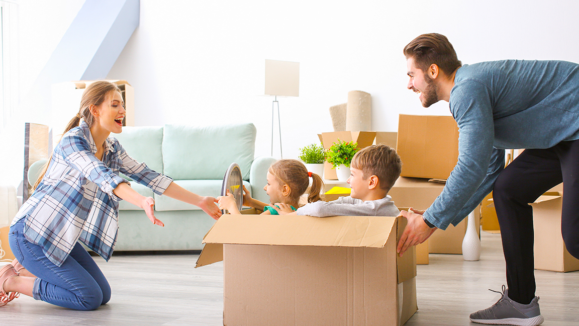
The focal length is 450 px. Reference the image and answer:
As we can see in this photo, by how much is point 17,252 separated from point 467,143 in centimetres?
151

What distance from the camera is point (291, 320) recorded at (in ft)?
4.18

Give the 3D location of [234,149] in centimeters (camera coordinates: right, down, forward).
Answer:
(-36, -9, 299)

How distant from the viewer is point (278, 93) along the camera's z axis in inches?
154

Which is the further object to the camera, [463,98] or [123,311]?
[123,311]

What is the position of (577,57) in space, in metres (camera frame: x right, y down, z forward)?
(2.45, -0.90, 3.86)

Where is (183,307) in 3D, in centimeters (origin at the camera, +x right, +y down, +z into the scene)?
(-38, 52, 162)

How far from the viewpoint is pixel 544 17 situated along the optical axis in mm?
3951

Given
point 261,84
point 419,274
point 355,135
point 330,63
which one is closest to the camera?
point 419,274

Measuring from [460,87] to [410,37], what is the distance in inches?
134

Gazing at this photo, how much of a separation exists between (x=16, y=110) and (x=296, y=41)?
9.55 ft

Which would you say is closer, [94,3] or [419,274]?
[419,274]

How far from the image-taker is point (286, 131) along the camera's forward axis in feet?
15.5

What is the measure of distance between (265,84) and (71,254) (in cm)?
244

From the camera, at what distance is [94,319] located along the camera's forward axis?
149cm

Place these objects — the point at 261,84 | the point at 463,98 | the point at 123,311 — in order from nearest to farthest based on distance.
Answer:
the point at 463,98 < the point at 123,311 < the point at 261,84

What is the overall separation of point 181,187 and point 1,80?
399cm

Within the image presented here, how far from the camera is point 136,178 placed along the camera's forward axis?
5.84 feet

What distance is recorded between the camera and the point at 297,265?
4.19 ft

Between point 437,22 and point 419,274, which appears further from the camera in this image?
point 437,22

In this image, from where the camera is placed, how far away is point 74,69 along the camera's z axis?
4762mm

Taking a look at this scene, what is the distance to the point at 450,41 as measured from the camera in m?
4.19

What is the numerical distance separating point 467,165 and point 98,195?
1.27 metres
